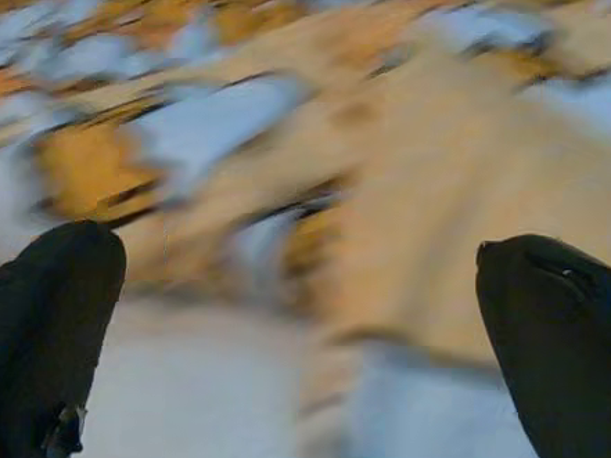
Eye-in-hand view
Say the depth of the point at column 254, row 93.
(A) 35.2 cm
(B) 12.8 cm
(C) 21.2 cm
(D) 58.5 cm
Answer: (A) 35.2 cm
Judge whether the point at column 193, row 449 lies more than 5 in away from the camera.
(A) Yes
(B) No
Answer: (A) Yes
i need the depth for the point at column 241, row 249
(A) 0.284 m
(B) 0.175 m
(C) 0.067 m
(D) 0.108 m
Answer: (A) 0.284 m
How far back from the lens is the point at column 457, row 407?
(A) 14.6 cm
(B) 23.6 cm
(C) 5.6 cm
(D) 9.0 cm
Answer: (B) 23.6 cm
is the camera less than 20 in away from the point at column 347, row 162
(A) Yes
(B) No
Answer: (A) Yes
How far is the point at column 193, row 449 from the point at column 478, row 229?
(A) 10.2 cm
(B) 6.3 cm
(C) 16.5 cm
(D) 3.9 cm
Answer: (C) 16.5 cm
